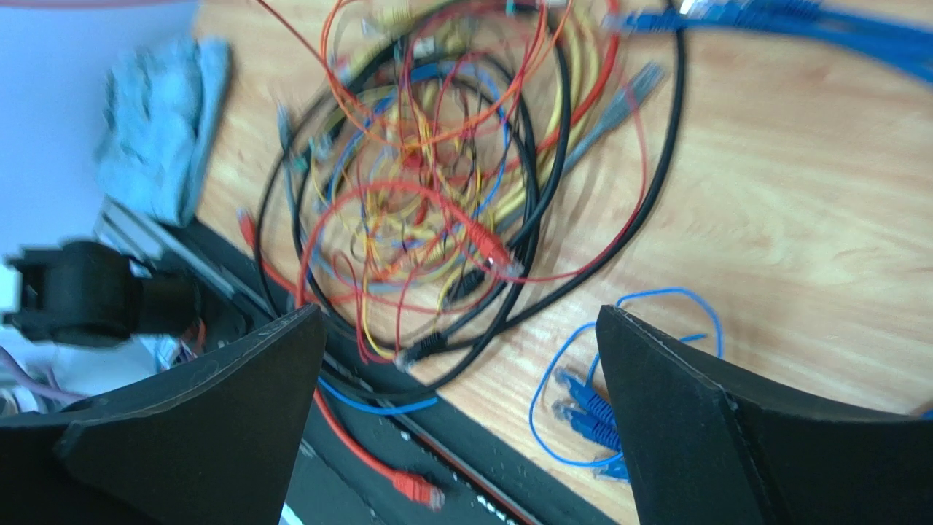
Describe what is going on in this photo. A gripper with two dark fingers is held over a messy pile of cables in red, yellow, black, blue and grey, several ending in network plugs. More blue cables lie at the top right and between the fingers. A folded light blue cloth and a black device sit off to the left.
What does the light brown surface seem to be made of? Wood, or a wood-look material
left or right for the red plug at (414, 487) left
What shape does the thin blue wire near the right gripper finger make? It curves around in a loose, uneven loop.
